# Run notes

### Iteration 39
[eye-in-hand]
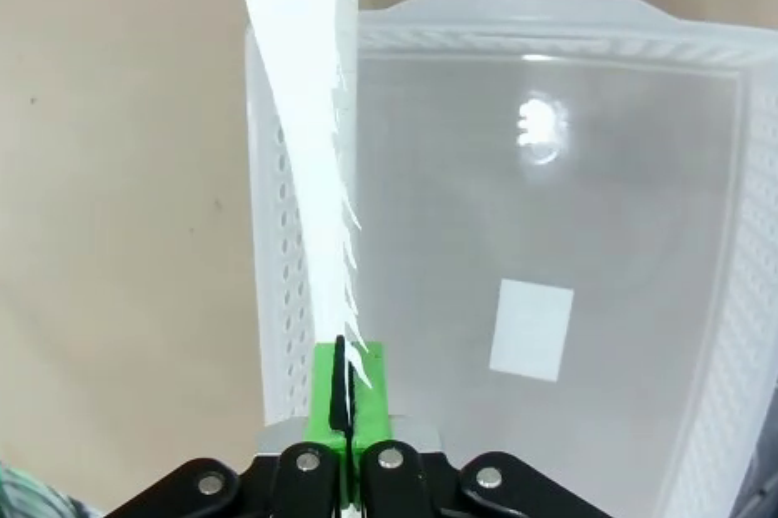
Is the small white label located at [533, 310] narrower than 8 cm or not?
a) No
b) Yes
b) Yes

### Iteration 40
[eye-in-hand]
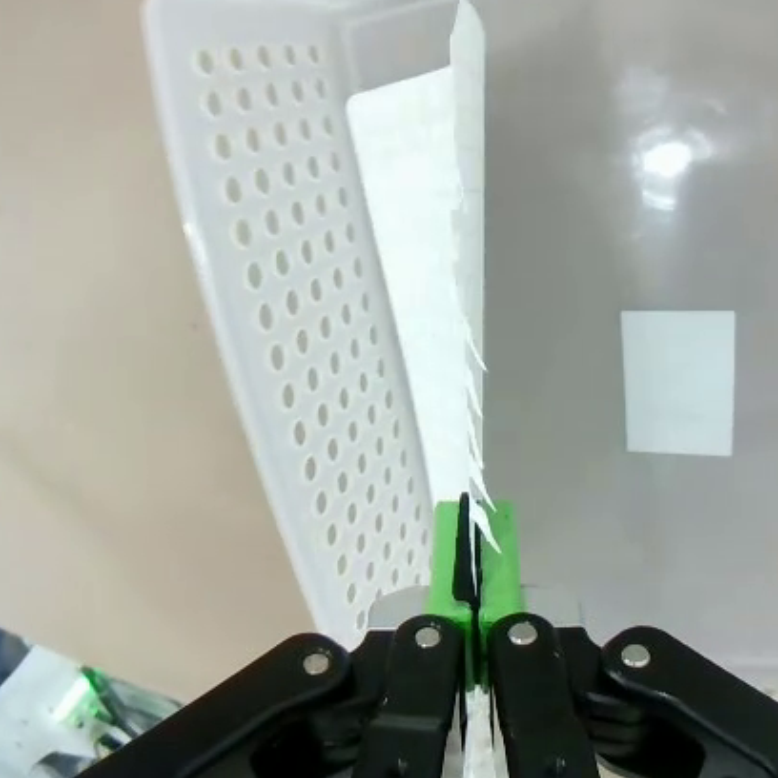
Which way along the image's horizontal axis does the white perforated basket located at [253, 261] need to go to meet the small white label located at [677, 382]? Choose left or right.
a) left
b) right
b) right
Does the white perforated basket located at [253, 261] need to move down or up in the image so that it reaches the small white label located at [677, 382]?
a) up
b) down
b) down
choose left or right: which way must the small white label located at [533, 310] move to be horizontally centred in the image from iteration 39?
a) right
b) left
b) left
